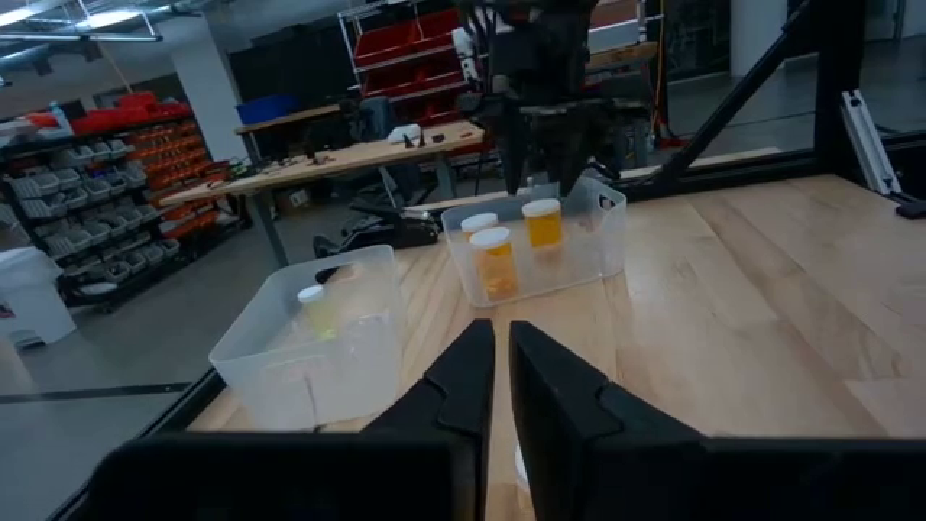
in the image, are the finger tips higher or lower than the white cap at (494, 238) lower
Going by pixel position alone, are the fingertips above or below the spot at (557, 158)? below
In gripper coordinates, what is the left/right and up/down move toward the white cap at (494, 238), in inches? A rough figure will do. right 1 inch, down 4 inches
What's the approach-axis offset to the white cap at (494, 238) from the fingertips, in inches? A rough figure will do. 15 inches
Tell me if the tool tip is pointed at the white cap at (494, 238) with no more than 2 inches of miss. no
